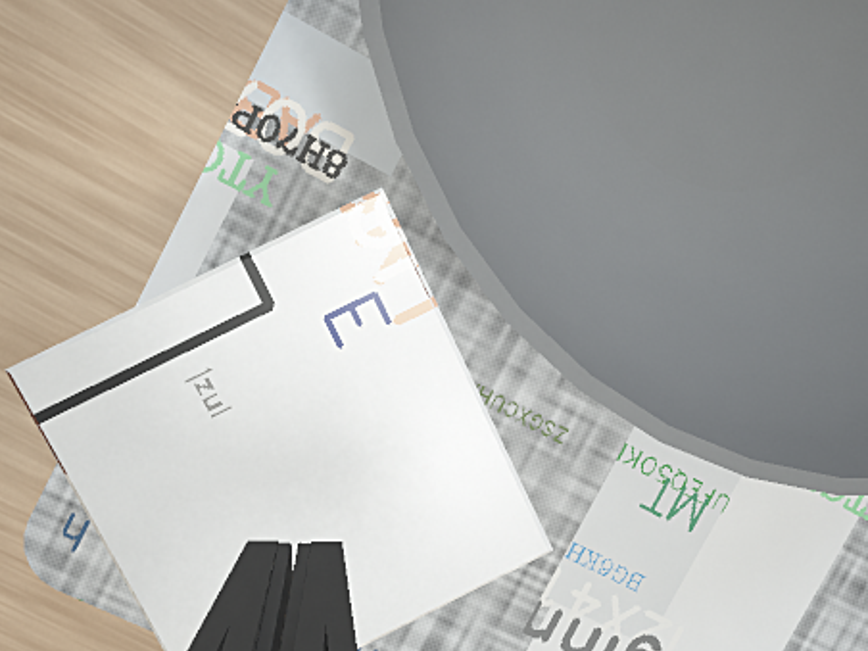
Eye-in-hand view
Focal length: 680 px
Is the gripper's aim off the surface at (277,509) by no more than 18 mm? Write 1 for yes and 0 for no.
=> 1
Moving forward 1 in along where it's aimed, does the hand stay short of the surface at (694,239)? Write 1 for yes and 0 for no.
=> 1
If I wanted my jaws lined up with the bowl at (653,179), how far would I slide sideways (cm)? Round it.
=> right: 7 cm
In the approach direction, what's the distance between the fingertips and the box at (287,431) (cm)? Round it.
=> 2 cm
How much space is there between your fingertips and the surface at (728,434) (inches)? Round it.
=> 3 in
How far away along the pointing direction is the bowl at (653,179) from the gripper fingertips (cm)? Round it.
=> 9 cm
